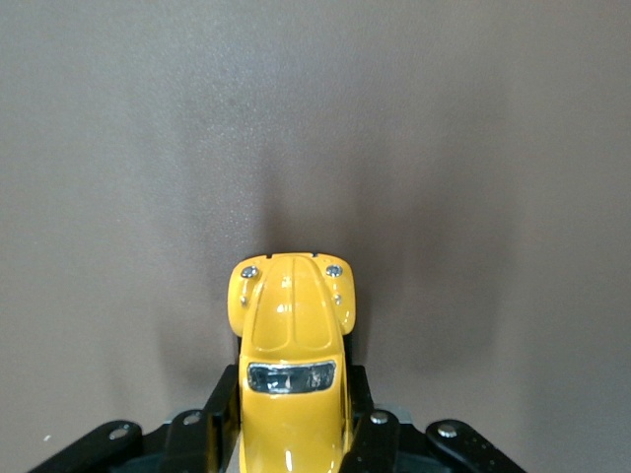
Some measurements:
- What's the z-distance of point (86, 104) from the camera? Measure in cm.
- Roughly 14 cm from the viewpoint.
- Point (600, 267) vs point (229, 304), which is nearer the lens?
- Point (229, 304), by the look of it.
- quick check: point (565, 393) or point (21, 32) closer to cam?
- Point (21, 32), I think.
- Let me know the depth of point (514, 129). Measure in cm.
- Estimated at 15 cm.
